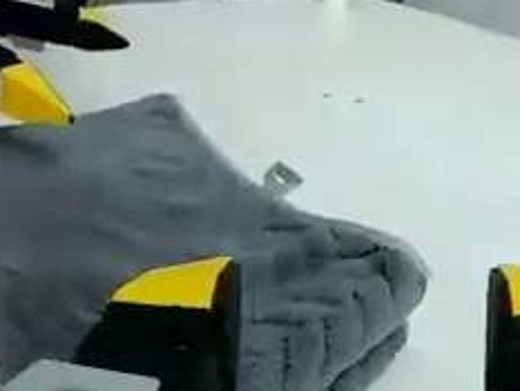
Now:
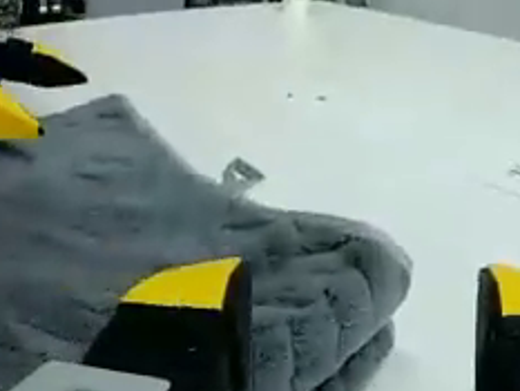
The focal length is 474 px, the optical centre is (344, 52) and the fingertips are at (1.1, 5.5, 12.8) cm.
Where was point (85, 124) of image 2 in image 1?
[138, 120]
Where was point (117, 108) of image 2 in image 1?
[167, 107]
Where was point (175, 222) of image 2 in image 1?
[222, 221]
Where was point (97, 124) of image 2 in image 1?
[148, 121]
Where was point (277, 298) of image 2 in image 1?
[316, 297]
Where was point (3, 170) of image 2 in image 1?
[54, 159]
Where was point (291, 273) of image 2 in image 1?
[328, 275]
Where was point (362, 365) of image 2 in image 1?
[378, 359]
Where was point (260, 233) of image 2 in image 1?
[298, 236]
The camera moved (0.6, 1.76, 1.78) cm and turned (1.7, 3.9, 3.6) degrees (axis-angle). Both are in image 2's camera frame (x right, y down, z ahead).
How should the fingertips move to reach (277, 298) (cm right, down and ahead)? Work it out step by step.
Match in image 1: (316, 297)
Lens distortion: too large to triangulate
Estimated depth: about 13.8 cm
Right of the camera: about -2.2 cm
Down from the camera: about 8.0 cm
Offset = (right, down, depth) - fingertips = (-2.2, 8.0, 13.8) - (1.1, 5.5, 12.8) = (-3.3, 2.5, 1.0) cm
Between the fingers? no
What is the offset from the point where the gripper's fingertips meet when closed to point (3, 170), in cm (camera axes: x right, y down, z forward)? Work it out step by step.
Match in image 1: (54, 159)
Lens distortion: too large to triangulate
Estimated depth: about 19.8 cm
Right of the camera: about -18.1 cm
Down from the camera: about 6.3 cm
Offset = (right, down, depth) - fingertips = (-18.1, 6.3, 19.8) - (1.1, 5.5, 12.8) = (-19.2, 0.8, 7.0) cm
Between the fingers? no
